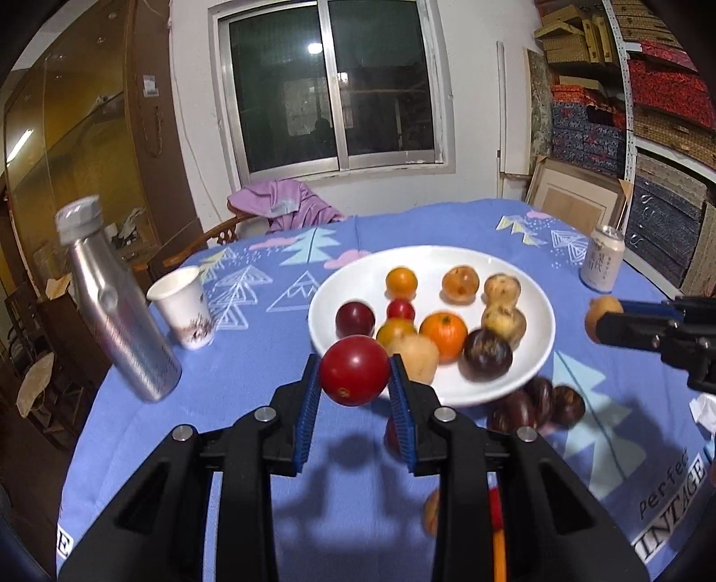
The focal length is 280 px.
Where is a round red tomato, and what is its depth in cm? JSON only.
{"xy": [354, 372], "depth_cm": 10.3}
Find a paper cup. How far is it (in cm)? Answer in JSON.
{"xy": [177, 293], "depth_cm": 25.6}
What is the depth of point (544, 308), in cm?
23.6
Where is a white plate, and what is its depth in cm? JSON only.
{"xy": [361, 280], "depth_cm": 34.7}
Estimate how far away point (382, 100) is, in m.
1.184
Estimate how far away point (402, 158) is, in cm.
135.4
